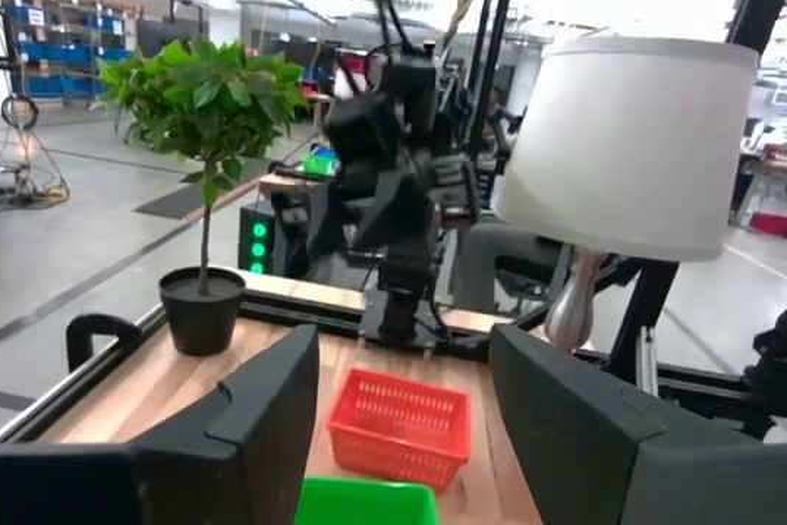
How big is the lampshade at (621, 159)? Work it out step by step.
True size ≈ 20.3 cm
Endpoints: (604, 250), (645, 39)
Size in pixels = √((645 - 604)² + (250 - 39)²) = 215 px
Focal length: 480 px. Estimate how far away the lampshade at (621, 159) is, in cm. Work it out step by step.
Distance from the camera = focal length · true size / size in pixels = 480 · 20.3 / 215 = 45.3 cm
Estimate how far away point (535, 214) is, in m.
0.525
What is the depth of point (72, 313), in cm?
233.0
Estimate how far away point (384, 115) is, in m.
0.398
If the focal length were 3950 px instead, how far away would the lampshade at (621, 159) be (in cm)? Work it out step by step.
Distance from the camera = focal length · true size / size in pixels = 3950 · 20.3 / 215 = 373.0 cm
